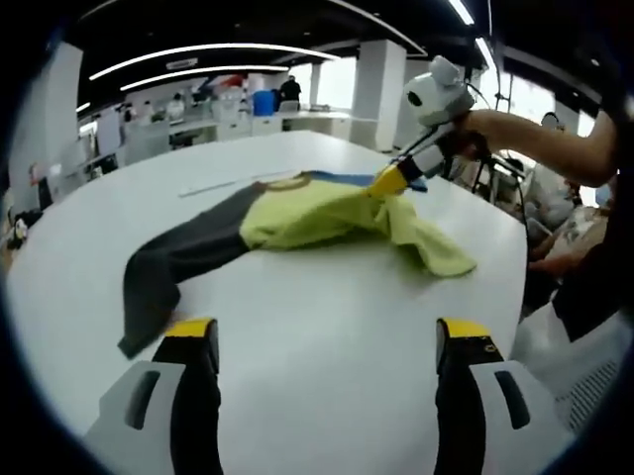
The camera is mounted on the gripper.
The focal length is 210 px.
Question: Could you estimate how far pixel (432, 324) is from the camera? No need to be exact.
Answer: The distance between the lens and pixel (432, 324) is 19 centimetres.

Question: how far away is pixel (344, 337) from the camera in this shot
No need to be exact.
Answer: Pixel (344, 337) sits 17 centimetres from the camera.

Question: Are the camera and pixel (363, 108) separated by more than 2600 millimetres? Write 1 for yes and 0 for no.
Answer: 1

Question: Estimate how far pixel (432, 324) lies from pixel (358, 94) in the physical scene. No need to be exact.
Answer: Measured point to point, pixel (358, 94) and pixel (432, 324) are 481 centimetres apart.

